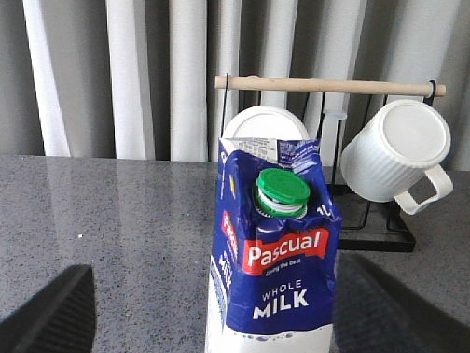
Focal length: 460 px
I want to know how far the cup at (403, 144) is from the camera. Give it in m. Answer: 0.438 m
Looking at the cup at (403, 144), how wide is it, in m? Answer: 0.098 m
